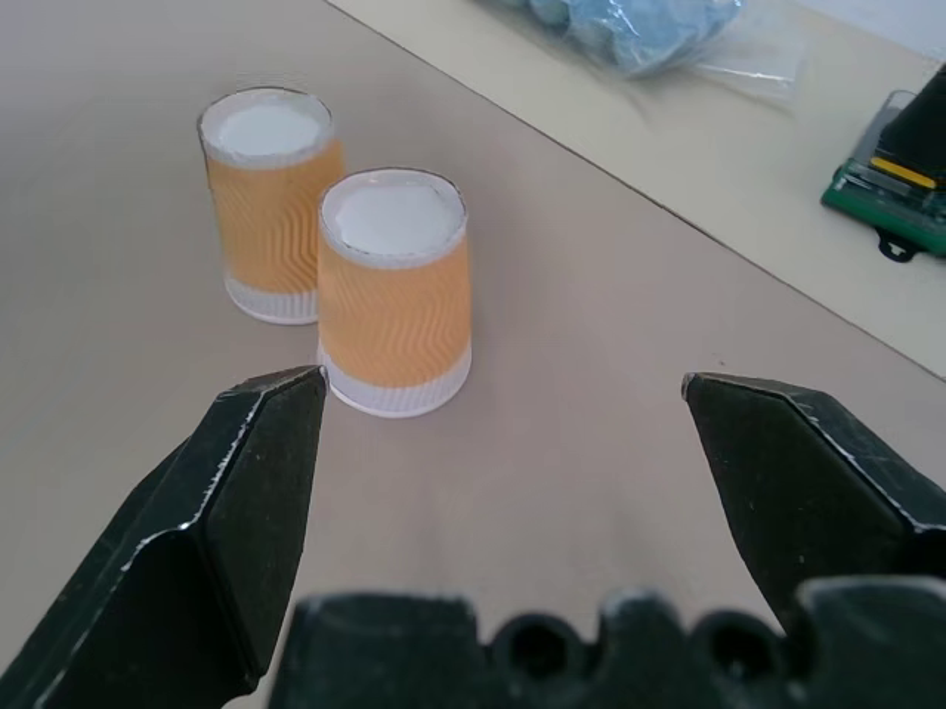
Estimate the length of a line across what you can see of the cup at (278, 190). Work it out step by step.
True span ≈ 10.7 cm
Opposite edges: (262, 87), (301, 324)
Span in pixels = sqrt((301 - 262)^2 + (324 - 87)^2) = 240 px
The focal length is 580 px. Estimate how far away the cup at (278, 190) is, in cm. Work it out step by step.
Distance from the camera = focal length * true span / span in pixels = 580 * 10.7 / 240 = 25.9 cm
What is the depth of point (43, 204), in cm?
31.6
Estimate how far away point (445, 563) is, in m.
0.22
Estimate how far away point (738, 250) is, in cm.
36.2
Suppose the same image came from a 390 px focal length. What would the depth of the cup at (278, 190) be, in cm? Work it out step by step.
Distance from the camera = focal length * true span / span in pixels = 390 * 10.7 / 240 = 17.4 cm
